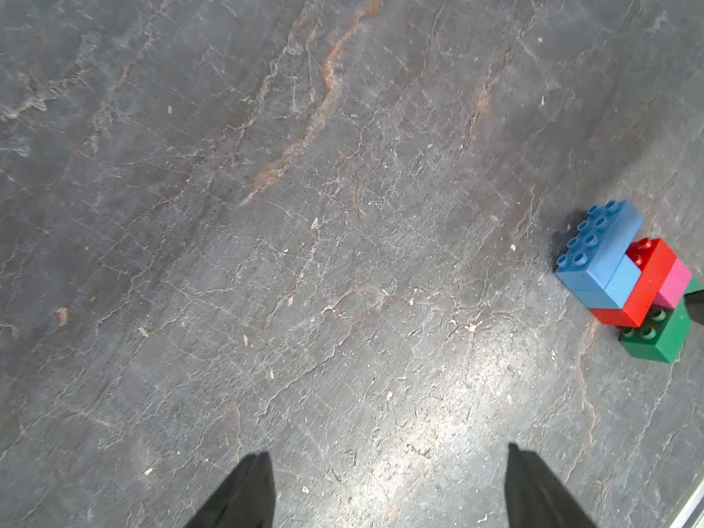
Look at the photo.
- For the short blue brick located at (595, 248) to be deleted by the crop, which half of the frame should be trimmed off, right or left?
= right
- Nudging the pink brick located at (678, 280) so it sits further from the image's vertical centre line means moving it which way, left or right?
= right
